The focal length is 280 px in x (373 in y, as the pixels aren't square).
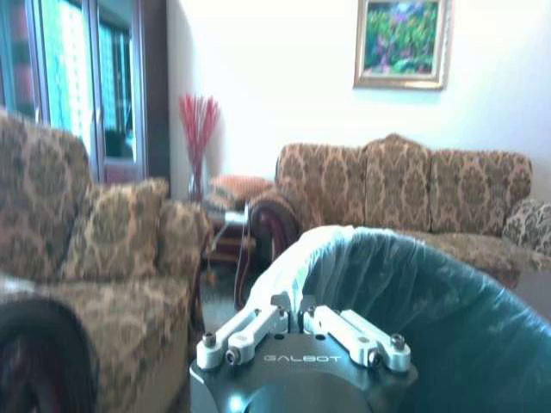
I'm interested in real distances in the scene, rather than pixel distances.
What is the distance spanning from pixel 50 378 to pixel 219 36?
8.358ft

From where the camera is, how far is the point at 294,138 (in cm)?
267.8

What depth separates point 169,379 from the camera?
117.3 centimetres

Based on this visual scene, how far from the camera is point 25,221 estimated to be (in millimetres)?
1126

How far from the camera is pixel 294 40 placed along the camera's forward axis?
102.25 inches

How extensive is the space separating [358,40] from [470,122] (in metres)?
1.151

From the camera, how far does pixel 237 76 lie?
2.694 m

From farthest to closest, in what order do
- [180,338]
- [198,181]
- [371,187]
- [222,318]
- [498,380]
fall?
[198,181] → [371,187] → [222,318] → [180,338] → [498,380]

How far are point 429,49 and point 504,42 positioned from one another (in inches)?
24.34

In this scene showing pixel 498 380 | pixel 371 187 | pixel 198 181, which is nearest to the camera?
pixel 498 380

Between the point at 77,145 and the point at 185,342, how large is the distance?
3.088ft

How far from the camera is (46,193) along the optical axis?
1229mm

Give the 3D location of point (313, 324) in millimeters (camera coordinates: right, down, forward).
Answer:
(19, 50, 156)

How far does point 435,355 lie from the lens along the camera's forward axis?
0.252 meters

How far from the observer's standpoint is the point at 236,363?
12.4 cm

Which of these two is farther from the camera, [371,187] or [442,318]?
[371,187]

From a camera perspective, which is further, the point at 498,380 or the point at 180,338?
the point at 180,338

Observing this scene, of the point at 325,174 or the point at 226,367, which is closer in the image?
the point at 226,367

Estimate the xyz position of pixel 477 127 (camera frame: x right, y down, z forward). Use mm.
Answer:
(1781, -529, 2492)

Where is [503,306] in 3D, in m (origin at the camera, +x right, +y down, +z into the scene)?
(0.188, 0.063, 0.232)

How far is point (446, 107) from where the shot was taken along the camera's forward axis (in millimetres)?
2511

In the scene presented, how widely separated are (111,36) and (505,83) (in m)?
3.451

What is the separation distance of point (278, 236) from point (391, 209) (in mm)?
1046
